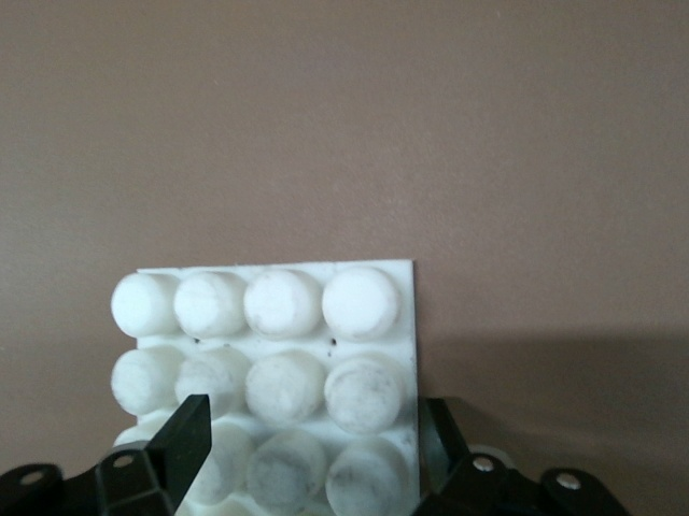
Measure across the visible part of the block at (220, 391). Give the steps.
Real size: about 12.1 cm
Endpoints: (114, 394), (417, 387)
Apparent size = sqrt((417 - 114)^2 + (394 - 387)^2) = 303 px
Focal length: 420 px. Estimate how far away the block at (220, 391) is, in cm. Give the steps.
Depth = focal length * real size / apparent size = 420 * 12.1 / 303 = 16.8 cm
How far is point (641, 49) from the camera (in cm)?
14.3
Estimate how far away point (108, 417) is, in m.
0.20
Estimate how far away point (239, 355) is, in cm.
16.9
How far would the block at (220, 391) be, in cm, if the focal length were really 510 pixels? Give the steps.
Depth = focal length * real size / apparent size = 510 * 12.1 / 303 = 20.4 cm
